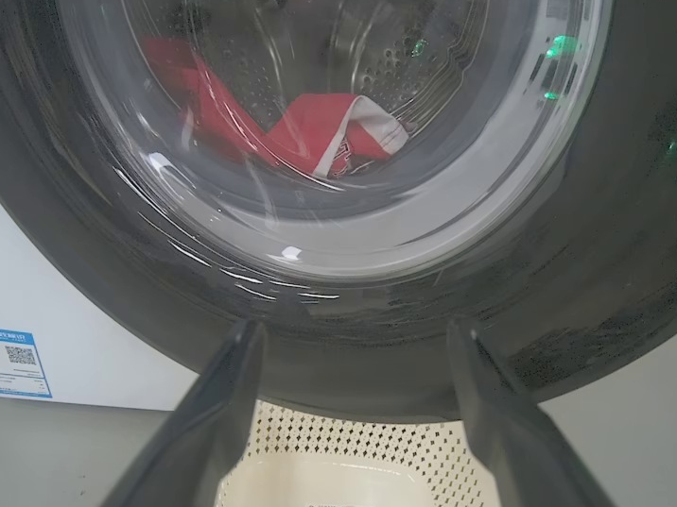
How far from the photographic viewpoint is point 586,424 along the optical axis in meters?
0.73

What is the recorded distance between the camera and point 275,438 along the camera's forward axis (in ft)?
1.86

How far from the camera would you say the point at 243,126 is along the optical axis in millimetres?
466

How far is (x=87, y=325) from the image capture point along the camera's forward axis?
479 mm
